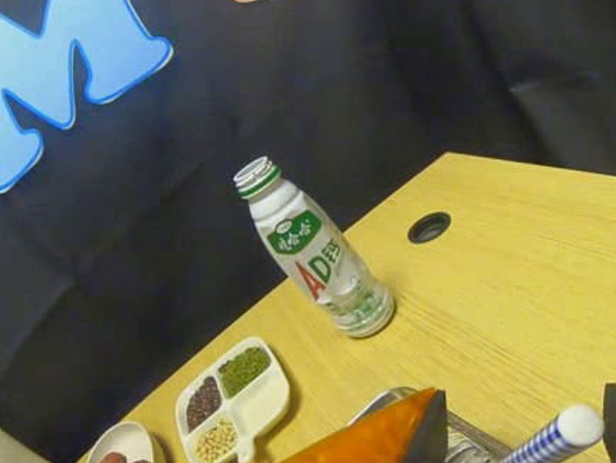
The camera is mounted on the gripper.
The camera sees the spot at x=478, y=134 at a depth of 83 cm.
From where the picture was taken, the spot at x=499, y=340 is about 31 cm away.
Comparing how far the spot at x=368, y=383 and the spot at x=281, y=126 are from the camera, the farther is the spot at x=281, y=126.
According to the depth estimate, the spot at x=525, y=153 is 80 cm from the camera.
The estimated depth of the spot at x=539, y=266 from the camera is 36 cm.
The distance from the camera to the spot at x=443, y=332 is 36 cm.
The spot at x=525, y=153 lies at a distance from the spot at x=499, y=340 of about 62 cm.
